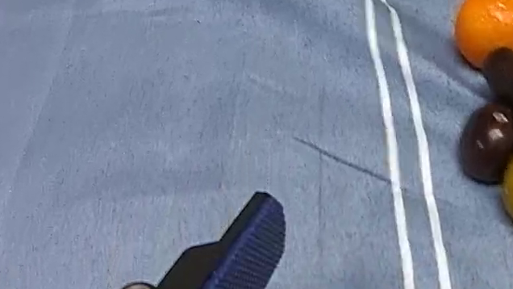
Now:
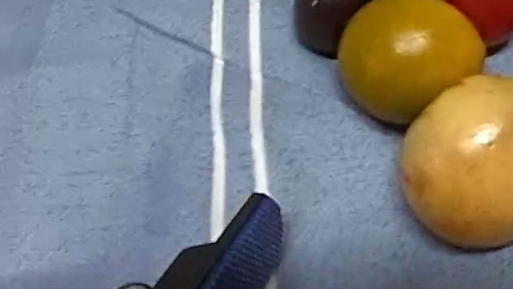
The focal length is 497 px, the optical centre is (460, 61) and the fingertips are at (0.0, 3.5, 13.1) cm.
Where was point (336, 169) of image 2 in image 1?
[502, 275]
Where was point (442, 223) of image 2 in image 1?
out of view
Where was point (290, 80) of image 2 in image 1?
[460, 205]
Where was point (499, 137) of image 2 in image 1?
out of view
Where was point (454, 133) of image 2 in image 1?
out of view
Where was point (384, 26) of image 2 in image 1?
out of view
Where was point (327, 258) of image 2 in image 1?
out of view
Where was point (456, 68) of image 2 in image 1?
out of view
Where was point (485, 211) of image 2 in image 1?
out of view
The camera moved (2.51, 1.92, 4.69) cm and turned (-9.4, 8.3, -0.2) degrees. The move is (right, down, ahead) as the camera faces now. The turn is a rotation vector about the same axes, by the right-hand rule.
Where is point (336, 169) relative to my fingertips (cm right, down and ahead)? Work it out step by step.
Same point in image 1: (502, 275)
Lens distortion: too large to triangulate
Depth by eye ≈ 13.7 cm
Right of the camera = (x - centre x) · depth / focal length = (336 - 460) · 13.7 / 497 = -3.4 cm
Down from the camera = (y - centre y) · depth / focal length = (169 - 61) · 13.7 / 497 = 3.0 cm
From the fingertips = (right, down, depth) - fingertips = (-3.4, 3.0, 13.7) - (0.0, 3.5, 13.1) = (-3.4, -0.5, 0.6) cm
Is that point where the fingertips would close? maybe
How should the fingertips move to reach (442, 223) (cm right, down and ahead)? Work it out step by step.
Same point in image 1: out of view, so can't triangulate
Depth by eye ≈ 11.7 cm
Right of the camera ≈ -0.4 cm
Down from the camera ≈ 4.0 cm
From the fingertips = (right, down, depth) - fingertips = (-0.4, 4.0, 11.7) - (0.0, 3.5, 13.1) = (-0.4, 0.5, -1.4) cm
Is that point where the fingertips would close? yes
